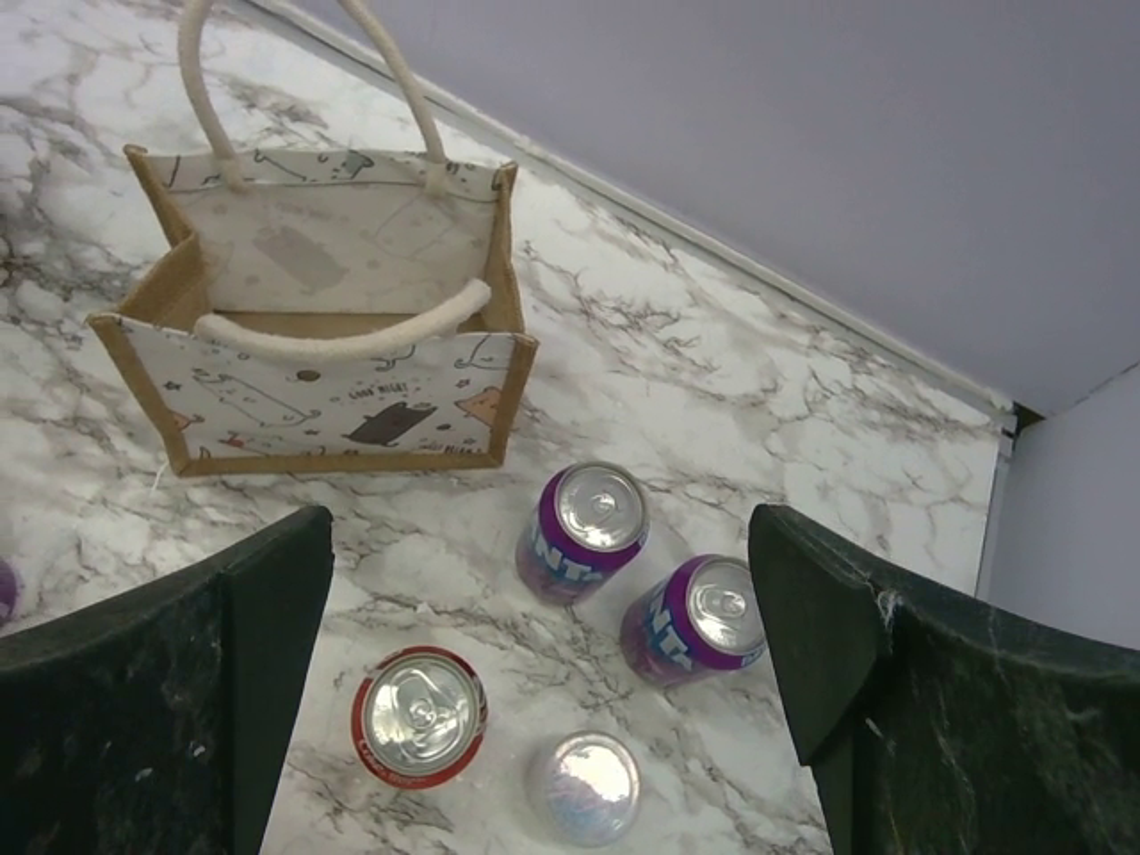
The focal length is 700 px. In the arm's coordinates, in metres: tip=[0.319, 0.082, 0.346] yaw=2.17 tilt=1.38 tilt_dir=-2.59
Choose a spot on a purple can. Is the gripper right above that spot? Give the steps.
Purple can: at (695, 627)
Going straight down, the gripper lands at: (455, 678)
Gap right in the image ≈ 0.127 m
Gap up in the image ≈ 0.027 m
Image right, in the arm's axes = (cos(yaw), sin(yaw)) = (cos(2.17), sin(2.17)) = (-0.564, 0.826)
Image up, in the arm's axes = (-sin(yaw), cos(yaw)) = (-0.826, -0.564)
Move = gap right × image right + gap up × image up = 0.127 × (-0.564, 0.826) + 0.027 × (-0.826, -0.564) = (-0.094, 0.090) m
Target = tip + move = (0.319, 0.082) + (-0.094, 0.090) = (0.225, 0.172) m
Distance to move = √((-0.094)² + 0.090²) = 0.130 m
Lined up (within 0.02 m)? 0.130 ≥ 0.02, so no
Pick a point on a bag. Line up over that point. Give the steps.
Bag: at (326, 321)
Going straight down, the gripper lands at: (455, 678)
Gap right in the image ≈ -0.105 m
Gap up in the image ≈ 0.272 m
Image right, in the arm's axes = (cos(yaw), sin(yaw)) = (cos(2.17), sin(2.17)) = (-0.564, 0.826)
Image up, in the arm's axes = (-sin(yaw), cos(yaw)) = (-0.826, -0.564)
Move = gap right × image right + gap up × image up = -0.105 × (-0.564, 0.826) + 0.272 × (-0.826, -0.564) = (-0.165, -0.240) m
Target = tip + move = (0.319, 0.082) + (-0.165, -0.240) = (0.154, -0.158) m
Distance to move = √((-0.165)² + (-0.240)²) = 0.291 m
Lined up before moving (within 0.02 m)? 0.291 ≥ 0.02, so no
